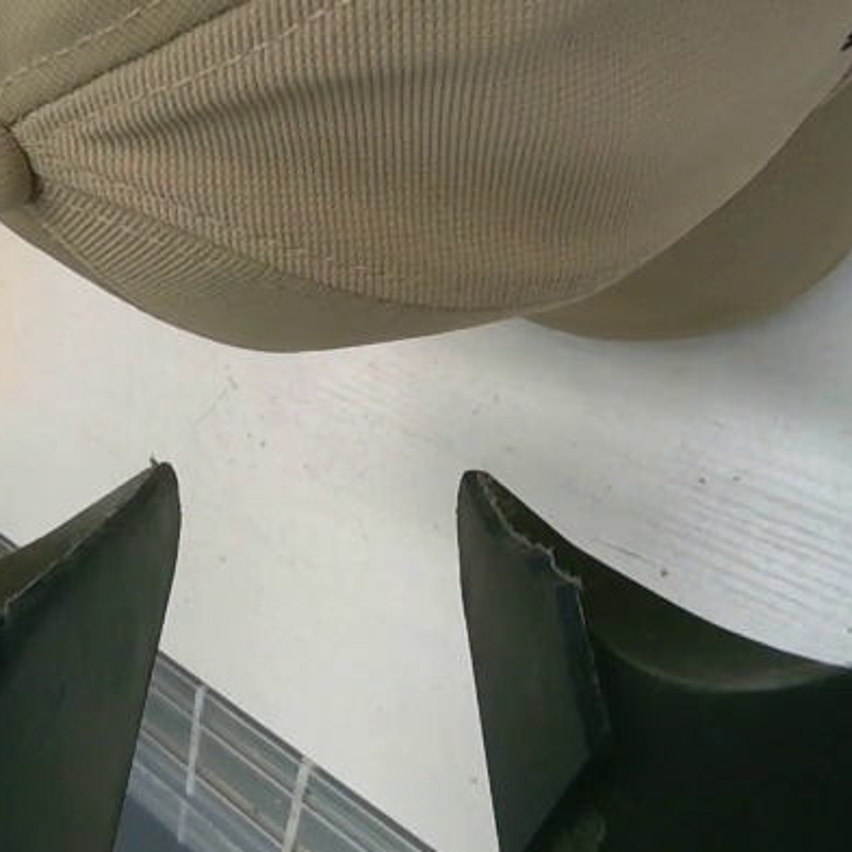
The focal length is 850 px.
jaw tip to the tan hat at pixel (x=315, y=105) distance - 7.4 cm
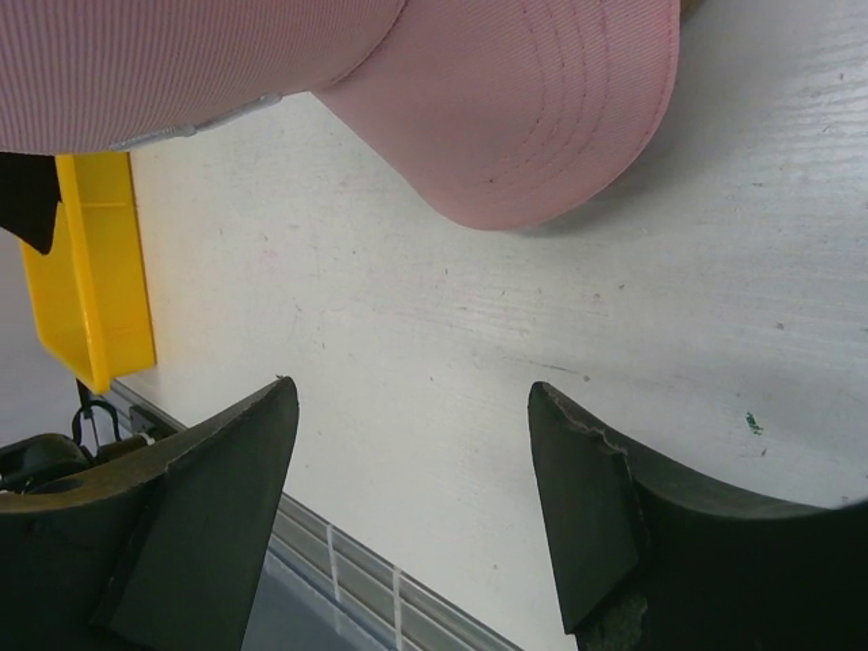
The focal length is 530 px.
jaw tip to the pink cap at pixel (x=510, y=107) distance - 8.1 cm
